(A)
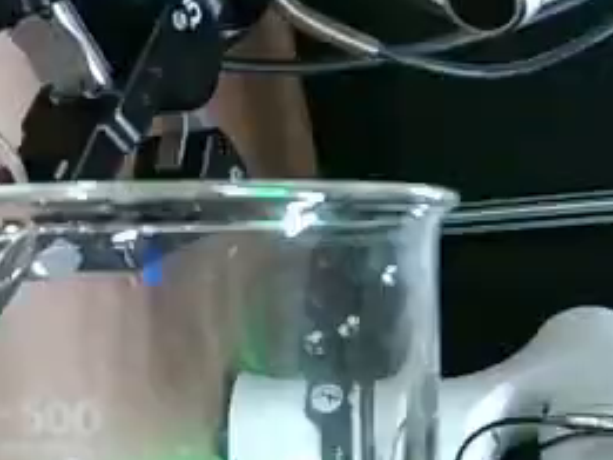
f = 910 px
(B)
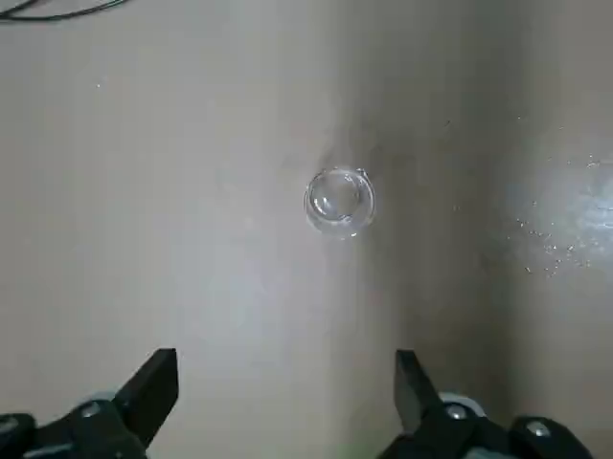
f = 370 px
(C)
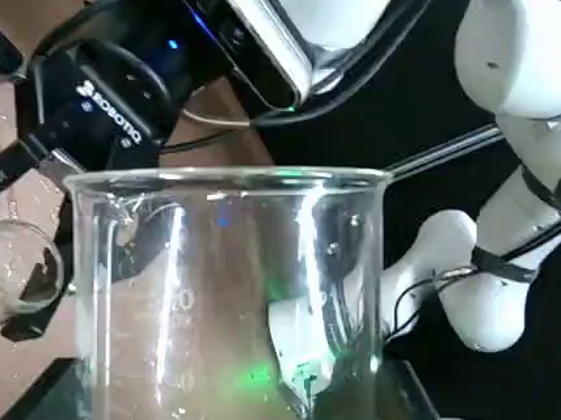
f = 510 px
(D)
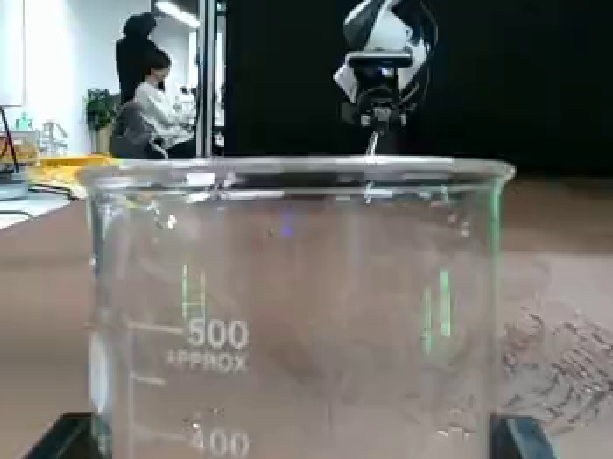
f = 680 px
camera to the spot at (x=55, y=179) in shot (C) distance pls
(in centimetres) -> 24.4
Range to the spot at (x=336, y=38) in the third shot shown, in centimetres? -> 33.0
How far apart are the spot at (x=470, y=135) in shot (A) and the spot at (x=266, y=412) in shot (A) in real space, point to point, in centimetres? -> 138.5
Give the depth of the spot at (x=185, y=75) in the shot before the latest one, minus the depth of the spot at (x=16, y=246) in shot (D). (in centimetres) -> -41.4
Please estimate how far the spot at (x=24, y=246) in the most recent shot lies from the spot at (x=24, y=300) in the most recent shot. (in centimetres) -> 19.4
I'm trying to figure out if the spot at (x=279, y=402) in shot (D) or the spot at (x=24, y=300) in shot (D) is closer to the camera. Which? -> spot at (x=279, y=402) in shot (D)
